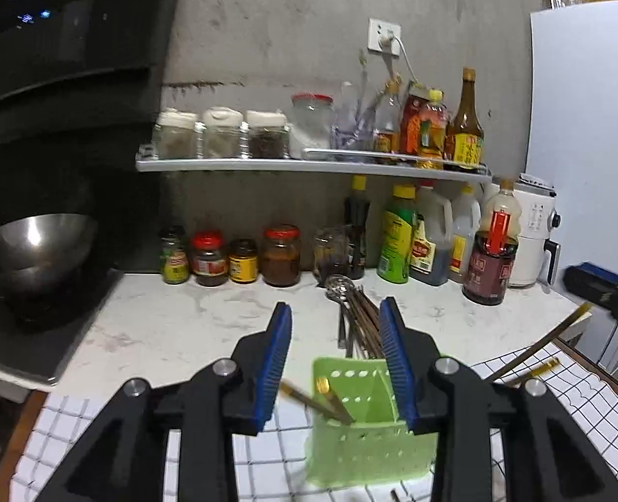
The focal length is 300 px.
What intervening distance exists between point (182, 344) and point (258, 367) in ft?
1.49

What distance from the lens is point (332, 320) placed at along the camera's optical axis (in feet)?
1.89

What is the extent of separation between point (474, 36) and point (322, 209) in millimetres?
696

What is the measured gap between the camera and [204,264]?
65.0 cm

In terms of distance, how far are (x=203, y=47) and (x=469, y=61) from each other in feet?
2.33

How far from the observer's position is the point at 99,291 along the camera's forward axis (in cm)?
56.8

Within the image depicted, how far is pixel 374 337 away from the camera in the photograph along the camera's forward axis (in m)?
0.51

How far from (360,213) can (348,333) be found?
0.995 feet

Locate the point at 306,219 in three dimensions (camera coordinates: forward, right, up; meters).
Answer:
(0.727, -0.006, 0.075)

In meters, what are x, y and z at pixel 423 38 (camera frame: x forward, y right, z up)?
(0.609, 0.290, 0.561)

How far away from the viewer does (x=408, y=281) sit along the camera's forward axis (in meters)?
0.75

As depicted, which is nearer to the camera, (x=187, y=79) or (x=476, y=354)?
(x=476, y=354)

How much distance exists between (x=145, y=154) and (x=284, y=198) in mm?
335

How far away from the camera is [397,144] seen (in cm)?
63.4

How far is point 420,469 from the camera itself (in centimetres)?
25.1

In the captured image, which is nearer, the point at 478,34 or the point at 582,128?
the point at 582,128

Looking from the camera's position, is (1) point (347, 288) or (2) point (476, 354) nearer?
(2) point (476, 354)

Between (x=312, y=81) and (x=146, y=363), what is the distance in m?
0.66

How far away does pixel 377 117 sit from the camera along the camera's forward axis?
0.60 m

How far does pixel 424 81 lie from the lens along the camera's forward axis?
2.154ft

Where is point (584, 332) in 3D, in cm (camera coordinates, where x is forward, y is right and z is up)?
(56.8, 77.3, -24.8)
